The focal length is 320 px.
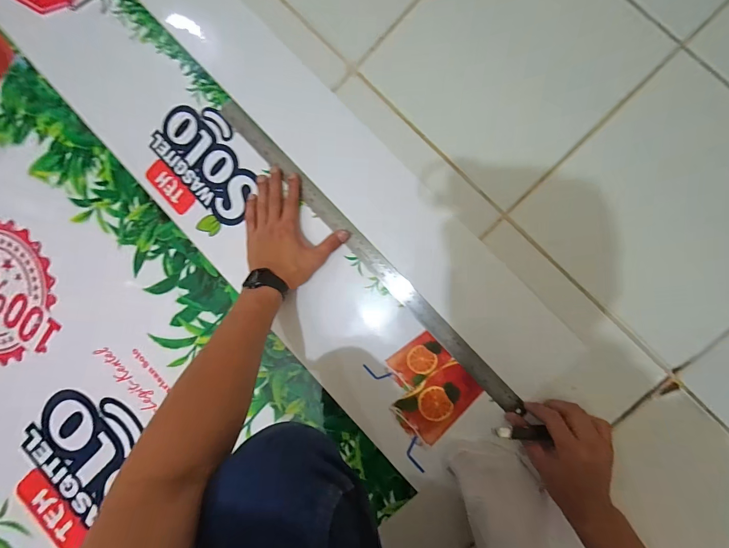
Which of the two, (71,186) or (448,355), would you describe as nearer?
(448,355)

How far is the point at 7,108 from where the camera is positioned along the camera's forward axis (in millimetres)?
551

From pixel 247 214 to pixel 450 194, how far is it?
295 mm

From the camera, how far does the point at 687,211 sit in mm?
439

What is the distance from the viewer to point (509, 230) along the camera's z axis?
0.444 m

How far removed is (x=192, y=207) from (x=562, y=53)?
1.983 feet

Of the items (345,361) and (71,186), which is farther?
(71,186)

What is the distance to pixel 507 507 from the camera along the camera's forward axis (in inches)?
16.56

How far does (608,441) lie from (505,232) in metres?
0.285

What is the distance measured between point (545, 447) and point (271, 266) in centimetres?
42.2

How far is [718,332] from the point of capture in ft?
1.364

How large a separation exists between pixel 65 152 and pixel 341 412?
61.5 centimetres

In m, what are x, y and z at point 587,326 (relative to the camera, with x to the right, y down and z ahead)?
(0.291, 0.068, 0.424)

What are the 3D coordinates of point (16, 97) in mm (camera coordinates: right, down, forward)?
(-589, -298, 550)

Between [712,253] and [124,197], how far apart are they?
2.791 feet

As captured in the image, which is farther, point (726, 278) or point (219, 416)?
point (726, 278)

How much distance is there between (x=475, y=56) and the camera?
55.0 centimetres

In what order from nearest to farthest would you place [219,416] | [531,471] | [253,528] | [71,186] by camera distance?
1. [253,528]
2. [219,416]
3. [531,471]
4. [71,186]

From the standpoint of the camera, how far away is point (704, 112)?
1.336 feet

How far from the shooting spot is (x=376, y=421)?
47.3cm

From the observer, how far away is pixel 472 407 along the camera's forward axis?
45.3 cm

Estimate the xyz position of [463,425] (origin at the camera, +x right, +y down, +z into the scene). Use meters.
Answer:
(0.138, 0.211, 0.453)

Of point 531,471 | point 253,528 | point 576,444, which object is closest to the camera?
point 253,528
